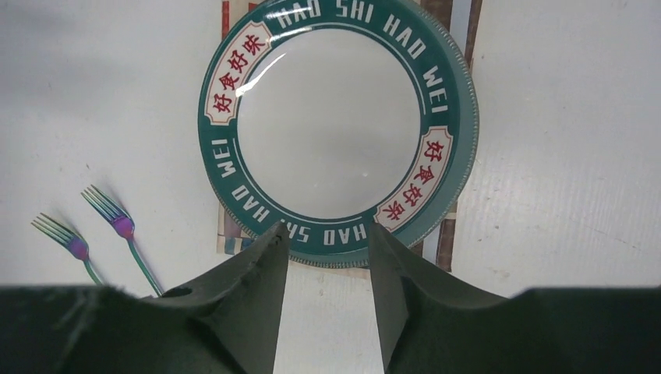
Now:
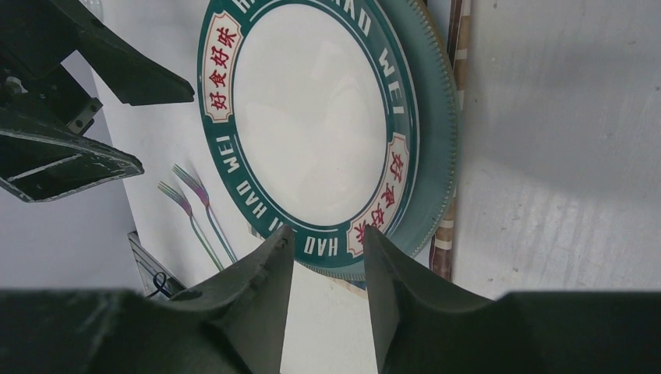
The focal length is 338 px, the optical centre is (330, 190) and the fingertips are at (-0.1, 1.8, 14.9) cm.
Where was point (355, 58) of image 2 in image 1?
[395, 75]
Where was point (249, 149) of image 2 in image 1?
[250, 153]
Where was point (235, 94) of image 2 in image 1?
[244, 98]
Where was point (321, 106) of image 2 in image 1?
[352, 110]
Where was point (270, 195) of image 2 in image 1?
[273, 199]
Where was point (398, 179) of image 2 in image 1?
[436, 159]
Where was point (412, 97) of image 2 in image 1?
[456, 98]
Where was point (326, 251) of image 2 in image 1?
[351, 238]
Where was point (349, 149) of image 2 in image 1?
[380, 143]
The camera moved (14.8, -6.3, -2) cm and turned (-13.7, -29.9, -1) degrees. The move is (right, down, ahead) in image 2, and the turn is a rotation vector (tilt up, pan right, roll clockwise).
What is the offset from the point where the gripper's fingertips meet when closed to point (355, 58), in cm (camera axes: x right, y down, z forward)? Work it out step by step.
Match in image 1: (395, 75)
Lens distortion: small
Corrected for the turn = (395, 75) rotated by (13.7, 29.9, 1) degrees = (658, -83)
Parallax in x = 658 - 355 = 303 px
Pixels from centre = 658 - 330 = 328 px
Depth = (focal length * move right - pixels from centre * move ahead) / parallax = (338 * 14.8 - 328 * (-2)) / 303 = (5002.4 - (-656)) / 303 = 5658.4 / 303 = 18.7 cm
Right of the camera = (x - centre x) * depth / focal length = (355 - 330) * 18.7 / 338 = 1.4 cm
Down from the camera = (y - centre y) * depth / focal length = (58 - 190) * 18.7 / 338 = -7.3 cm
From the fingertips = (right, down, depth) - fingertips = (1.4, -7.3, 18.7) - (-0.1, 1.8, 14.9) = (1.5, -9.1, 3.8) cm
Between the fingers? no
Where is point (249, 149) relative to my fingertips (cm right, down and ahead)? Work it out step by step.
Match in image 1: (250, 153)
Lens distortion: small
Corrected for the turn = (250, 153) rotated by (13.7, 29.9, 1) degrees = (434, 64)
Parallax in x = 434 - 249 = 185 px
Pixels from centre = 434 - 330 = 104 px
Depth = (focal length * move right - pixels from centre * move ahead) / parallax = (338 * 14.8 - 104 * (-2)) / 185 = (5002.4 - (-208)) / 185 = 5210.4 / 185 = 28.2 cm
Right of the camera = (x - centre x) * depth / focal length = (249 - 330) * 28.2 / 338 = -6.8 cm
Down from the camera = (y - centre y) * depth / focal length = (149 - 190) * 28.2 / 338 = -3.4 cm
From the fingertips = (right, down, depth) - fingertips = (-6.8, -3.4, 28.2) - (-0.1, 1.8, 14.9) = (-6.7, -5.2, 13.3) cm
Between the fingers? no
